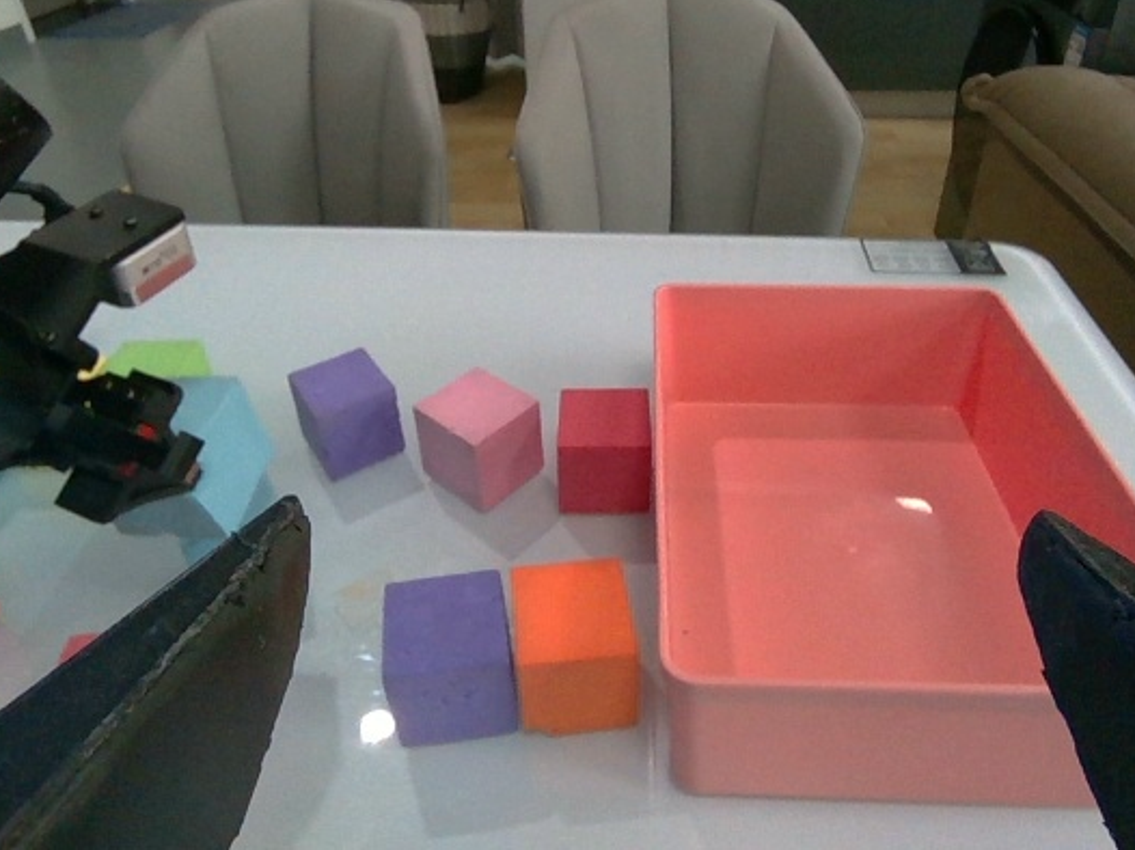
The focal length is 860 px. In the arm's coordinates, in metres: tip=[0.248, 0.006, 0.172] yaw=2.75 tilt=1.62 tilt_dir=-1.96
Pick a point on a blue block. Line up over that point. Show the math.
Blue block: pixel (234, 432)
Spot straight below the gripper: below the image
Error right in the image ≈ -0.217 m
Error up in the image ≈ 0.326 m
Image right, in the arm's axes = (cos(yaw), sin(yaw)) = (cos(2.75), sin(2.75)) = (-0.924, 0.382)
Image up, in the arm's axes = (-sin(yaw), cos(yaw)) = (-0.382, -0.924)
Move = error right × image right + error up × image up = -0.217 × (-0.924, 0.382) + 0.326 × (-0.382, -0.924) = (0.076, -0.384) m
Goal = tip + move = (0.248, 0.006) + (0.076, -0.384) = (0.324, -0.378) m
Length of the move = √(0.076² + (-0.384)²) = 0.391 m
Already lined up (within 0.02 m)? 0.391 ≥ 0.02, so no
